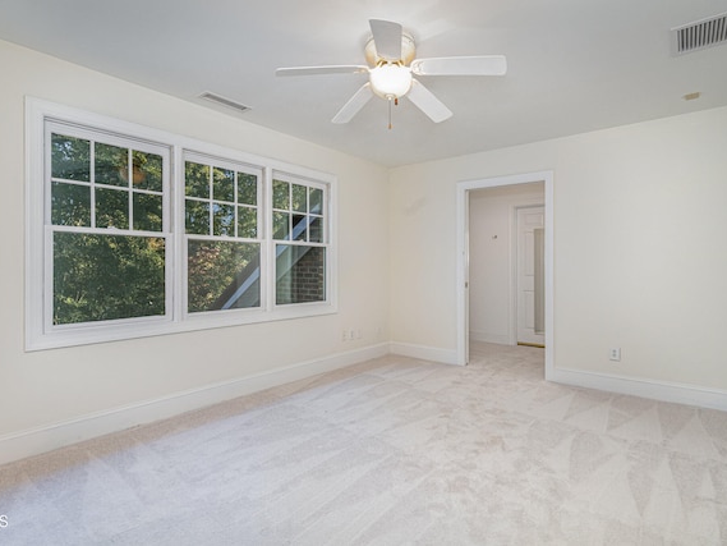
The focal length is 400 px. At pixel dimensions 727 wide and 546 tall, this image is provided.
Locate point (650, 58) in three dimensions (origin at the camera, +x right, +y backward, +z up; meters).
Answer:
(1.84, -2.48, 1.37)

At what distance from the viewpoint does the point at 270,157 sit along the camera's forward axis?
394 cm

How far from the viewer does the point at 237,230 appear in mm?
3730

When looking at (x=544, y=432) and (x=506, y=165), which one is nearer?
(x=544, y=432)

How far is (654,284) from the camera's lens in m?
3.55

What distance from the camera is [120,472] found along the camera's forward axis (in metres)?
2.35

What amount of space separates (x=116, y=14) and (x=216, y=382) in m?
2.71

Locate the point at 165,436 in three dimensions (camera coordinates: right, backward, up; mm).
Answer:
(-1388, -2827, -1149)

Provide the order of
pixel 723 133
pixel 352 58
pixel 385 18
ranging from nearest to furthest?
pixel 385 18 → pixel 352 58 → pixel 723 133

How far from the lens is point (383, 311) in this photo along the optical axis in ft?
17.6

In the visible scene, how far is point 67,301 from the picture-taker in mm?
2747

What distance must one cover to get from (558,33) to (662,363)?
9.82 ft

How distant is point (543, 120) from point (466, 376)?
2.67 m

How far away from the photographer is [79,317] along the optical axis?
9.18 ft

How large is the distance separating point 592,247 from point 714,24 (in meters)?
2.11

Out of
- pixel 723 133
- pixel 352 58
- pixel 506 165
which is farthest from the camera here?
pixel 506 165

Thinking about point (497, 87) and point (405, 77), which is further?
point (497, 87)

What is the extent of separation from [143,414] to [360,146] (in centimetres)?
328

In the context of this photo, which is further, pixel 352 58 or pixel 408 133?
pixel 408 133

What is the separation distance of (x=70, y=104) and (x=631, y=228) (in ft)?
15.2

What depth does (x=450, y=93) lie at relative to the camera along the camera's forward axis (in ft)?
9.91

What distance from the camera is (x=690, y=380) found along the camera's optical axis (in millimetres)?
3389

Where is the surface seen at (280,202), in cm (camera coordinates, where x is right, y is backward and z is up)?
(-85, -413, 73)
